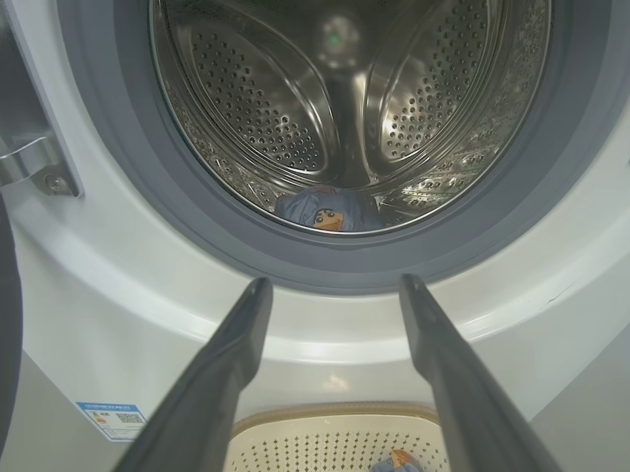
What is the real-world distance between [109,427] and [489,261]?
0.459 metres

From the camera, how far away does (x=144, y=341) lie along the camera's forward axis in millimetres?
284

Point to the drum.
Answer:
(265, 111)

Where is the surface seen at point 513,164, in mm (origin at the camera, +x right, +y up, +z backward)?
(146, 52, -225)

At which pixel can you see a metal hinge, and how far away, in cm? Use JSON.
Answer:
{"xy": [22, 164], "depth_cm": 17.4}

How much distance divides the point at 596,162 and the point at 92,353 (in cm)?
42.3

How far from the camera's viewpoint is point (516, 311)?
0.273 metres

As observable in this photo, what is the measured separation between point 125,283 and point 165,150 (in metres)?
0.112

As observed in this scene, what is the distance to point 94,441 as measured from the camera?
44.9 cm

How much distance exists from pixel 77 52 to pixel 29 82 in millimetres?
28

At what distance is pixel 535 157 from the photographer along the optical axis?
211 mm

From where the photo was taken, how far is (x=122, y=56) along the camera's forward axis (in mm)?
167

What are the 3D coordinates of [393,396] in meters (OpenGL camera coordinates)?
(0.087, -0.179, -0.357)

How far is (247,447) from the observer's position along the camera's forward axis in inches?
14.06

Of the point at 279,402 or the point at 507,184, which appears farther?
the point at 279,402

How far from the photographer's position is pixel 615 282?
24.3 centimetres

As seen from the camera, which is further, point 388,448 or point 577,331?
point 388,448

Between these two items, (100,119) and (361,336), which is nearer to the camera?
(100,119)

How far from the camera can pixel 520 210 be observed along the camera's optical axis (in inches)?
8.69
